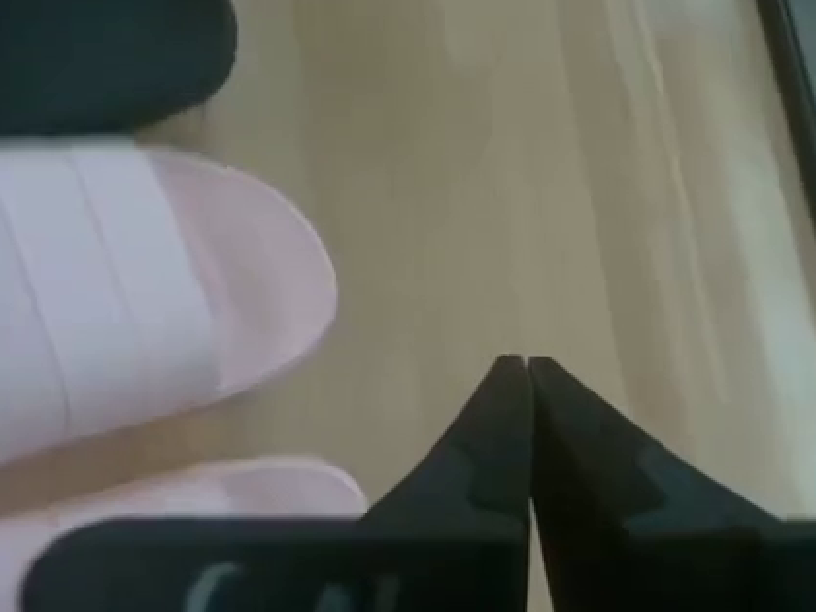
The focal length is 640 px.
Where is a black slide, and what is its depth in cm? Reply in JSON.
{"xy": [34, 35], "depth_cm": 21.1}
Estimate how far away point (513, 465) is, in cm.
6.7
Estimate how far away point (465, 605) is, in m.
0.037
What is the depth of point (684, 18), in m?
0.521
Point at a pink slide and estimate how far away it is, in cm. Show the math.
Location: (94, 278)
Edges: (91, 140), (95, 433)
Span in pixels = √((95 − 91)² + (433 − 140)²) = 293 px
True span ≈ 9.0 cm
Distance = focal length × true span ÷ span in pixels = 640 × 9.0 ÷ 293 = 19.7 cm
